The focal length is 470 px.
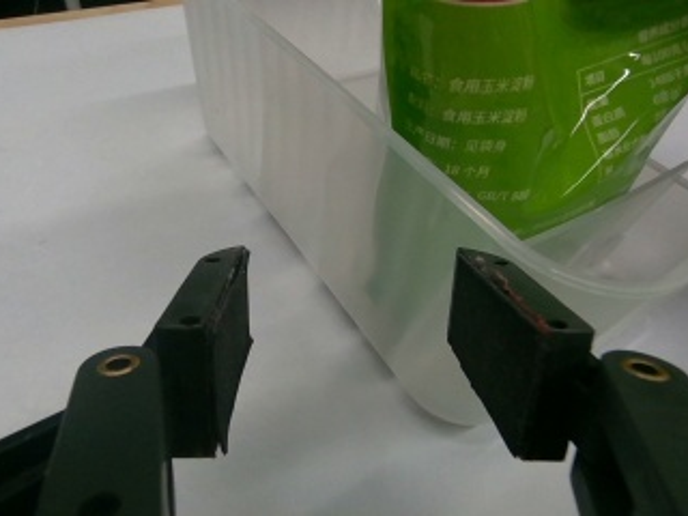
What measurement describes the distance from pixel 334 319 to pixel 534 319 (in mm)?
125

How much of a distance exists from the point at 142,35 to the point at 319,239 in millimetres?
262

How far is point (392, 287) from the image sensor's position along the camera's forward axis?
5.97 inches

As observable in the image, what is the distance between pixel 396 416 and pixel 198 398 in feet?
0.365

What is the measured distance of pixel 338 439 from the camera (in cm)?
16.0

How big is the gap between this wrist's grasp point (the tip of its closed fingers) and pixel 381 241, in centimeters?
3.6

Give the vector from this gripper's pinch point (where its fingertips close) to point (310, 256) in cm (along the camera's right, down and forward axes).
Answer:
(-1.5, -0.8, 8.5)

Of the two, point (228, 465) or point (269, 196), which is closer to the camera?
point (228, 465)

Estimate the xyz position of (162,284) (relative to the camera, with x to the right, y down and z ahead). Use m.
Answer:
(-0.076, 0.011, 0.191)

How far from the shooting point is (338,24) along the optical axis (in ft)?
0.888

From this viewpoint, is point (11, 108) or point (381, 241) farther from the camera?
point (11, 108)

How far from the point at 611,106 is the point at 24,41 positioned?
14.23 inches

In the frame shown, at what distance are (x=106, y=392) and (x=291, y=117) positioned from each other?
5.11 inches

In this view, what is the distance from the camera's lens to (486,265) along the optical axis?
88 mm

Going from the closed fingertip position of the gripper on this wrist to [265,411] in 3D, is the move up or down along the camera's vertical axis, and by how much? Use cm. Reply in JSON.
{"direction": "down", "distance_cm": 4.7}

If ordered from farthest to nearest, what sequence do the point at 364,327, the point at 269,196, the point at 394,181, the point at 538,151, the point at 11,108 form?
the point at 11,108 > the point at 269,196 > the point at 364,327 > the point at 538,151 > the point at 394,181

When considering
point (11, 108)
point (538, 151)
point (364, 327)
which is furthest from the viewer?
point (11, 108)

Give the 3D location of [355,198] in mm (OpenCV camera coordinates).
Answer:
(3, -19, 150)

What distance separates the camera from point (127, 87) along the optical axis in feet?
0.944

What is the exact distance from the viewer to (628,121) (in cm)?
15.9

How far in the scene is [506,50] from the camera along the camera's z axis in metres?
0.128

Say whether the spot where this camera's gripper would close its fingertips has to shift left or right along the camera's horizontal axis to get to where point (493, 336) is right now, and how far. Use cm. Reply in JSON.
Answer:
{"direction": "right", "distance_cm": 2.5}

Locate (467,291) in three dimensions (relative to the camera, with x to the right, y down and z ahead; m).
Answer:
(0.023, 0.006, 0.090)

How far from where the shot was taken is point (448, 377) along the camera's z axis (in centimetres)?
14.3

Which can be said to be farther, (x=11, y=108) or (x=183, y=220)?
(x=11, y=108)

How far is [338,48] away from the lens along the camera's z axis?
0.925 ft

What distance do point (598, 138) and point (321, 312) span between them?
116mm
